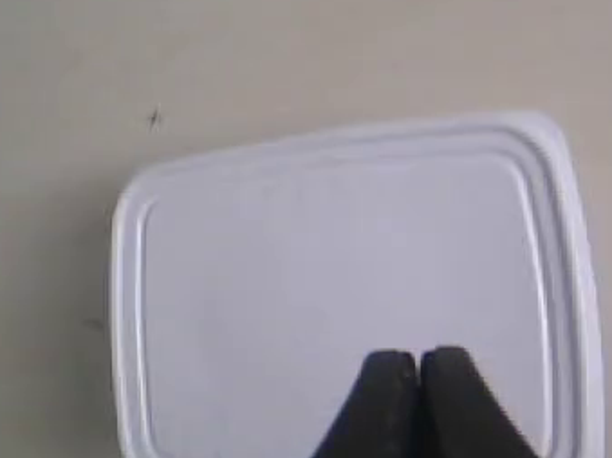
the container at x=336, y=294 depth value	12.9 inches.
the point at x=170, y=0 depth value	18.1 inches.
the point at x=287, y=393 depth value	12.9 inches.
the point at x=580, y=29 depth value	13.8 inches.
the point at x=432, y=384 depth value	4.1 inches.
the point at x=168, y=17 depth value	18.1 inches.
